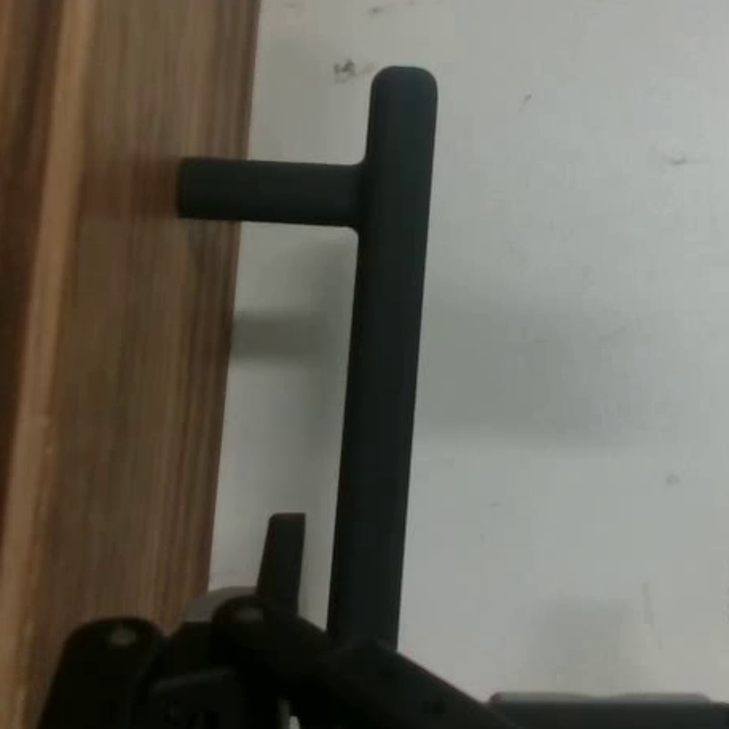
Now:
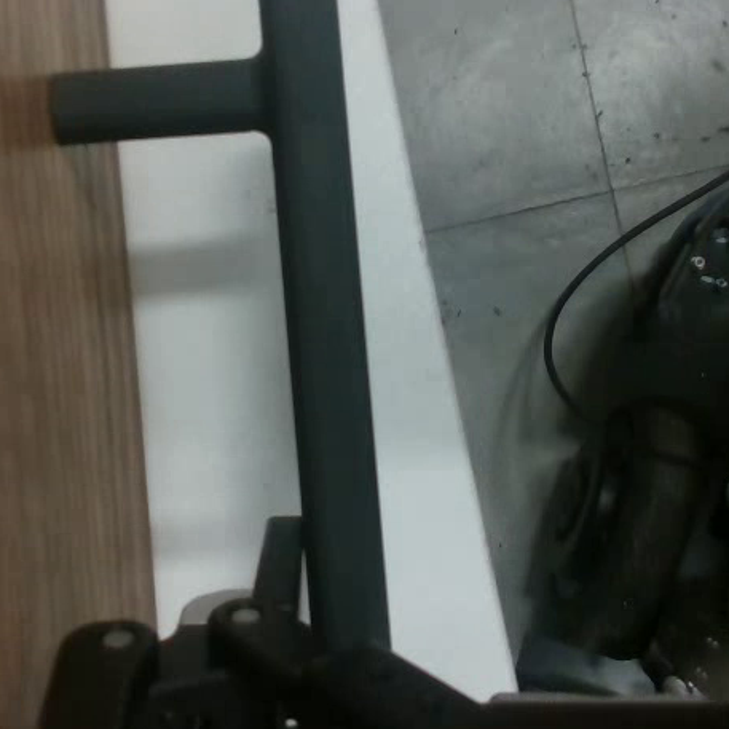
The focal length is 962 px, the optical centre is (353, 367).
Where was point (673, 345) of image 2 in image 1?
out of view
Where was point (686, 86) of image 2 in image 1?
out of view
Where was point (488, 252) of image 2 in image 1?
out of view
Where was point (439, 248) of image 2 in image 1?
out of view
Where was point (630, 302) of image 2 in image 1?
out of view
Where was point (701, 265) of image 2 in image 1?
out of view
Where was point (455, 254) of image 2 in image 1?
out of view
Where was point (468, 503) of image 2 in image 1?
out of view
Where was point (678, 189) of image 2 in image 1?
out of view
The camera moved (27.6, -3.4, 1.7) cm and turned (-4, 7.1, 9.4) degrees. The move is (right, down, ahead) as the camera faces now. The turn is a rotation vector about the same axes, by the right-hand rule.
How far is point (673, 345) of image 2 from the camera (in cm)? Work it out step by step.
In image 1: out of view, so can't triangulate
Depth by eye ≈ 75.7 cm
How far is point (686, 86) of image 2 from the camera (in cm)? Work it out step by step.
In image 1: out of view, so can't triangulate
Depth by eye ≈ 84.2 cm
